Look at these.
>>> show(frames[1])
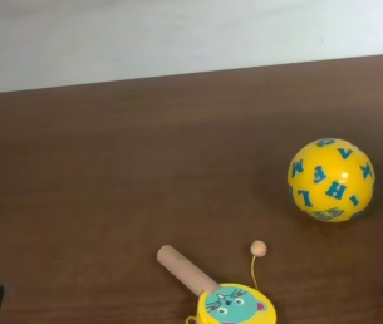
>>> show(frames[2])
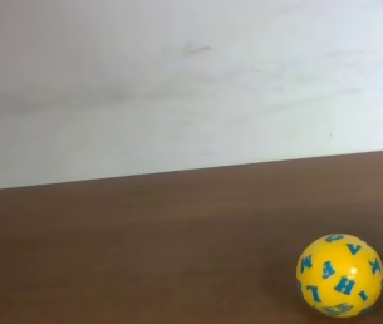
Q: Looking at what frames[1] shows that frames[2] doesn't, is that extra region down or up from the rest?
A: Down
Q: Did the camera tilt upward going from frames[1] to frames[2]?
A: Yes
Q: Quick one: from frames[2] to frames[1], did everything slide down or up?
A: Up
